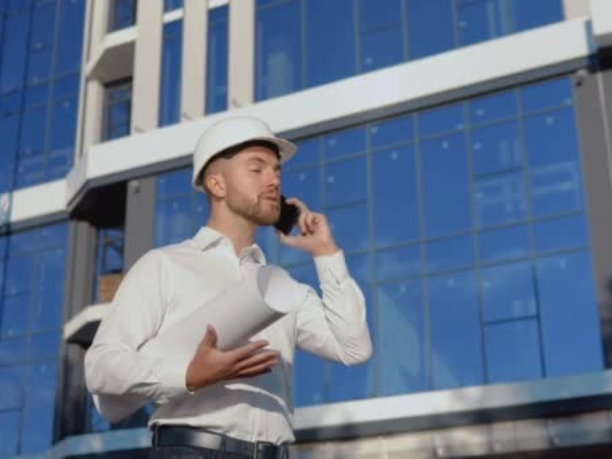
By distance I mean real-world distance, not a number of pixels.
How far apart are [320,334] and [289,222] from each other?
0.49m

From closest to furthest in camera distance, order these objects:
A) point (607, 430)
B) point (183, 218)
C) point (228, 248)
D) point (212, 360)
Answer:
point (212, 360)
point (228, 248)
point (607, 430)
point (183, 218)

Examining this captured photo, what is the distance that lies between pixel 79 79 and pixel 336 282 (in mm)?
33322

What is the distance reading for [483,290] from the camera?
25077 mm

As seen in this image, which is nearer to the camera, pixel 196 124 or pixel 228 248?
pixel 228 248

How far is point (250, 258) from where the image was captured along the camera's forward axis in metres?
4.68

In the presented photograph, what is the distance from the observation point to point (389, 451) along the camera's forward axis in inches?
991

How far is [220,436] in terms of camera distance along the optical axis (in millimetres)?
4061

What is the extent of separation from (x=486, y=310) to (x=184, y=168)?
974cm

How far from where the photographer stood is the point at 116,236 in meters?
34.3

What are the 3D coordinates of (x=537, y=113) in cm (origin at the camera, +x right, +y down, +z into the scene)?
(526, -264, 2619)

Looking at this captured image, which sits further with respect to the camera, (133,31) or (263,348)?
(133,31)

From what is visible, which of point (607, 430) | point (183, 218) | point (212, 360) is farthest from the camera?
point (183, 218)

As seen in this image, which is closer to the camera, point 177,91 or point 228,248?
point 228,248

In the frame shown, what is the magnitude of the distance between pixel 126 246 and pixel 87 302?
3.29 meters

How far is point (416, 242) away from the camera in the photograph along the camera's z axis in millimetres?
26485

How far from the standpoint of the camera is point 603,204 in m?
24.6

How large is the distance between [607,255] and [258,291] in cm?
2142

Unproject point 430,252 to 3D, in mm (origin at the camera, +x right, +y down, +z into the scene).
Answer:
(2828, 535, 26226)

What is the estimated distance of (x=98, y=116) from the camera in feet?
116

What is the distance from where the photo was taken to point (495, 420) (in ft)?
78.8

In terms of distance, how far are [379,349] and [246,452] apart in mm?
21947

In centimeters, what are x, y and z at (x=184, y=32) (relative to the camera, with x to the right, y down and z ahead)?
(-342, -554, 3224)
